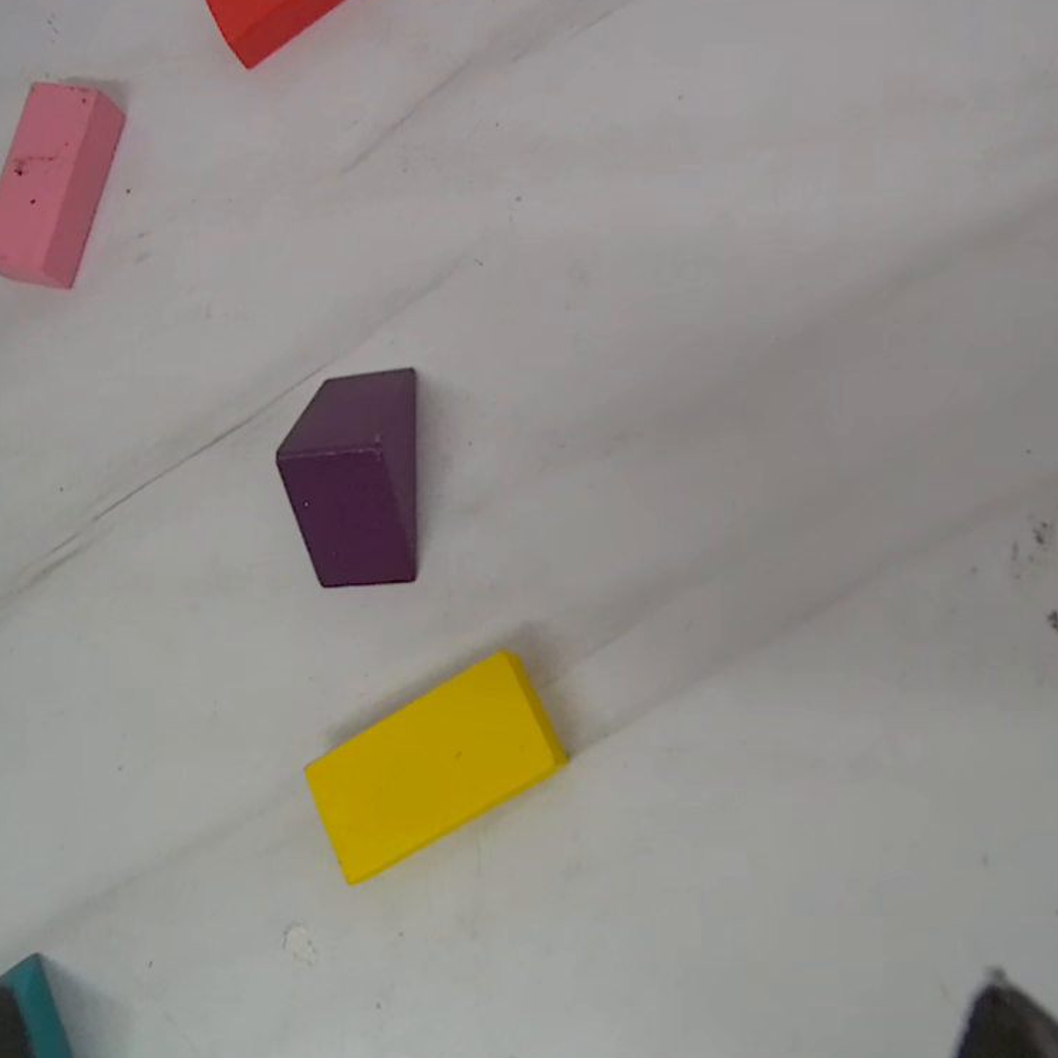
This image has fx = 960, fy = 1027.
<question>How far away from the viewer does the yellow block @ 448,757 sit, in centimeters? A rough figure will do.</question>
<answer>Somewhere near 23 cm.</answer>
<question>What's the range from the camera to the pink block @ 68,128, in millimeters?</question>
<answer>309 mm, roughly.</answer>
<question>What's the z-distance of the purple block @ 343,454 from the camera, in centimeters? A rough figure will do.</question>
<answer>Maybe 24 cm.</answer>
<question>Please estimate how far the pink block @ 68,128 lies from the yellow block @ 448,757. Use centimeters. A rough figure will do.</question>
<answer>Estimated: 22 cm.</answer>
